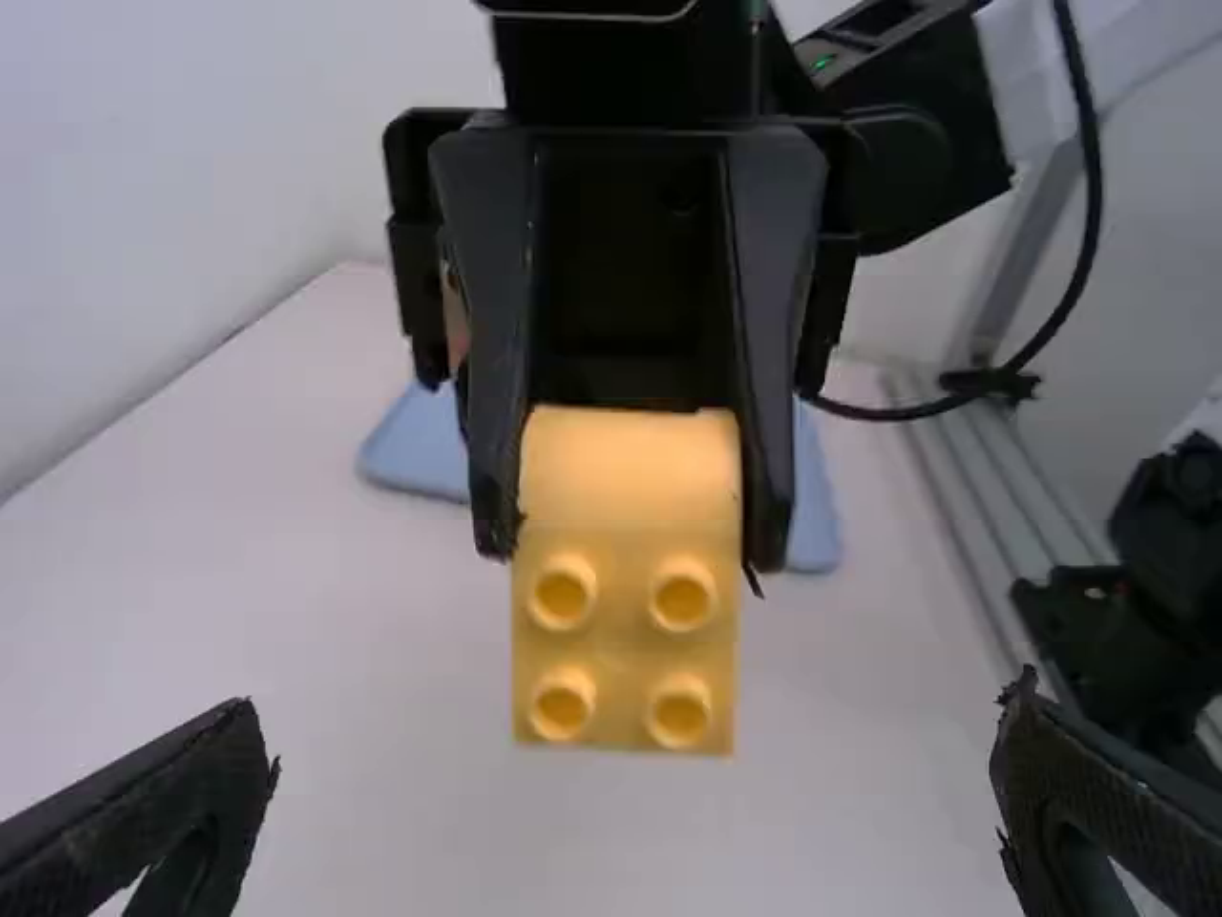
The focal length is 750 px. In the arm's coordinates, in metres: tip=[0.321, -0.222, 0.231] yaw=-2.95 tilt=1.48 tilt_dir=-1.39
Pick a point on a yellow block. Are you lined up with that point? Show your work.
Yellow block: pixel (629, 575)
Spot straight below the gripper: below the picture
Gap right in the picture ≈ -0.002 m
Gap up in the picture ≈ 0.014 m
Picture right, in the arm's axes = (cos(yaw), sin(yaw)) = (cos(-2.95), sin(-2.95)) = (-0.982, -0.190)
Picture up, in the arm's axes = (-sin(yaw), cos(yaw)) = (0.190, -0.982)
Move = gap right × picture right + gap up × picture up = -0.002 × (-0.982, -0.190) + 0.014 × (0.190, -0.982) = (0.005, -0.013) m
New position = tip + move = (0.321, -0.222) + (0.005, -0.013) = (0.326, -0.235) m
Distance to move = √(0.005² + (-0.013)²) = 0.014 m
Lined up (within 0.02 m)? 0.014 < 0.02, so yes
